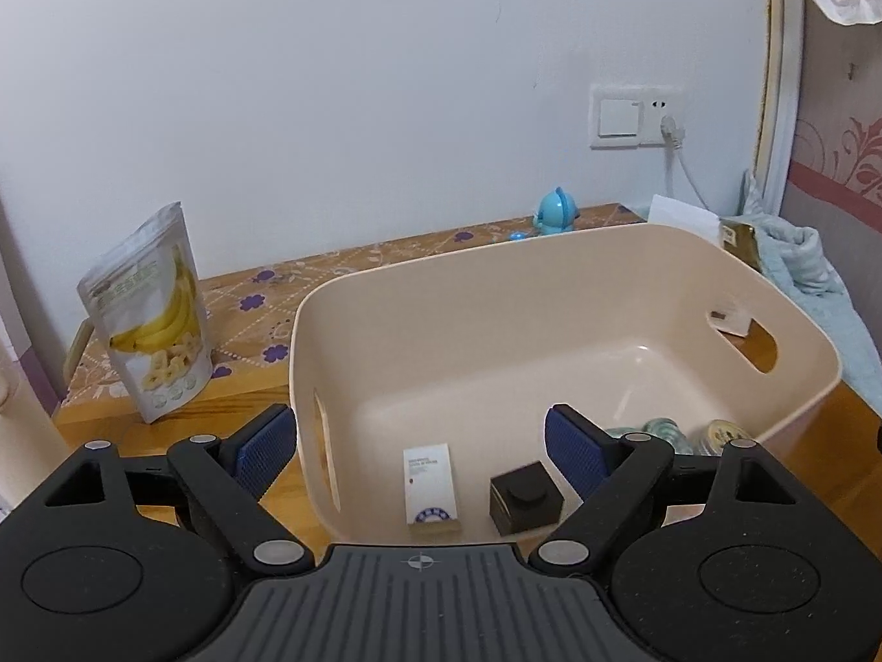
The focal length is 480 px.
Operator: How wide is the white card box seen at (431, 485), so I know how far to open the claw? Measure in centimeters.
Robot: 3.1
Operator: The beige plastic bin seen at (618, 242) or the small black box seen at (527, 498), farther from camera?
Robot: beige plastic bin
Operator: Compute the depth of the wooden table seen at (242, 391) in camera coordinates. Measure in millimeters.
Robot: 397
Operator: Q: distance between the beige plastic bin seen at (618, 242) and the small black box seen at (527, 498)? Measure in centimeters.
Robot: 20.9
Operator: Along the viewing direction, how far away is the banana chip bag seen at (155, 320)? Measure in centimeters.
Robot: 34.5
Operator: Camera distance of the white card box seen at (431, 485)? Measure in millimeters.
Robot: 288
